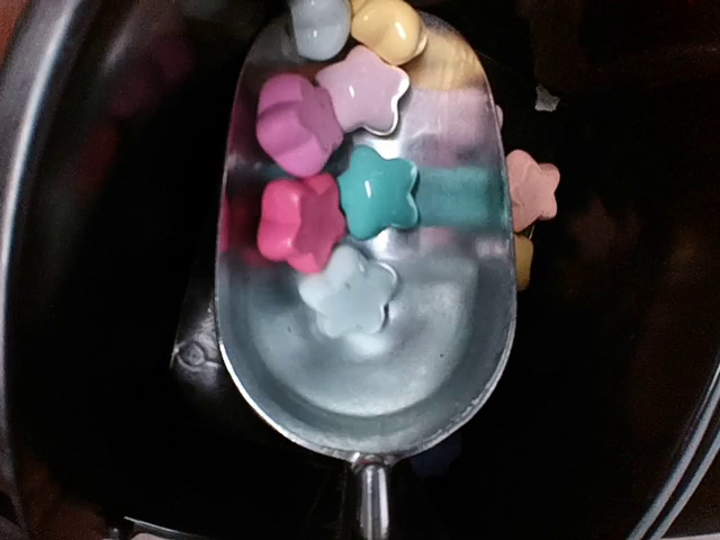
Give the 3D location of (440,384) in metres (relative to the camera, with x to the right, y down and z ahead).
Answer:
(0.018, 0.029, 0.089)

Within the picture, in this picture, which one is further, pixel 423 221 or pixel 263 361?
pixel 423 221

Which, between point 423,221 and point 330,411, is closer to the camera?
point 330,411

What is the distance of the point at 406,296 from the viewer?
0.103 metres

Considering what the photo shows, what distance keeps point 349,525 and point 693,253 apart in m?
0.117

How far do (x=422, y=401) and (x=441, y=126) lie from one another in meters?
0.078

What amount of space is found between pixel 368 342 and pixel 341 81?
80mm

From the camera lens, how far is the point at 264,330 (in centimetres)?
9.1

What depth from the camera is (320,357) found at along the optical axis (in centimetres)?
9.5

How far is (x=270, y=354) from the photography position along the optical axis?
8.9 centimetres

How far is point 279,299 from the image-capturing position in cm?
9.6

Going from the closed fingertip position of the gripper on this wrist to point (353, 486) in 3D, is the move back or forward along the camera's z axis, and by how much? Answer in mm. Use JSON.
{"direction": "back", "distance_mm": 21}

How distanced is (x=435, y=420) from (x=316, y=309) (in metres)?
0.041

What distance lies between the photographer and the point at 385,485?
0.230 feet

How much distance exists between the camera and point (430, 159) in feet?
0.363

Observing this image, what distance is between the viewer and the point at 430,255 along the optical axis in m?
0.106

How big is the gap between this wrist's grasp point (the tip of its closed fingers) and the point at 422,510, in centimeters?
2.9

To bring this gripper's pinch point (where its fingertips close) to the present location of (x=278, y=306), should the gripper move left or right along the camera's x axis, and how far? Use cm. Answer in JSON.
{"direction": "left", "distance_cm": 2.4}

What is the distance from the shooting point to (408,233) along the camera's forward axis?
0.367ft

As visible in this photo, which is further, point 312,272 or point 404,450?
point 312,272

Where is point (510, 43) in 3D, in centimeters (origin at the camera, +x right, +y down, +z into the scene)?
(6.7, -10.5, 14.8)

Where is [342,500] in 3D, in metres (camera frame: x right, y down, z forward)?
(-0.005, 0.048, 0.069)

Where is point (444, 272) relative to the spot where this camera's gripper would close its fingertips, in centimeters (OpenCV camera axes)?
(2.0, -5.3, 0.9)

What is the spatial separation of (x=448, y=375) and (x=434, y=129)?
0.071m
